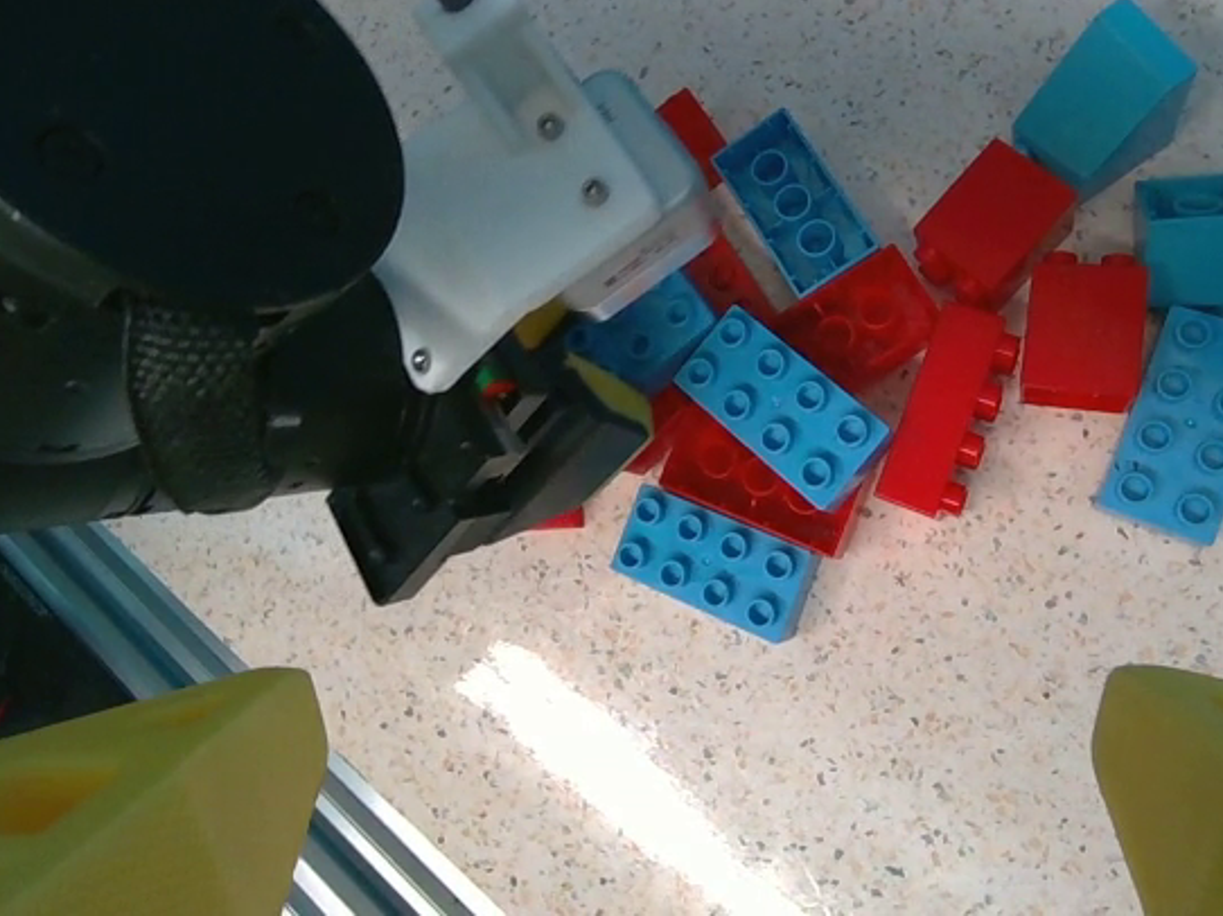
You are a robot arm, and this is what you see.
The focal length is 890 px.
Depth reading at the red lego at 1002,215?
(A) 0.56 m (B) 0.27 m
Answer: B
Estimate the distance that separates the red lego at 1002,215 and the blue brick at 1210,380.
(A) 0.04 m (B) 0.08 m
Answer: B
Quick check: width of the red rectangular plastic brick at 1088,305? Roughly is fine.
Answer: 0.03 m
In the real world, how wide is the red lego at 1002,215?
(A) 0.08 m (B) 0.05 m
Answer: B
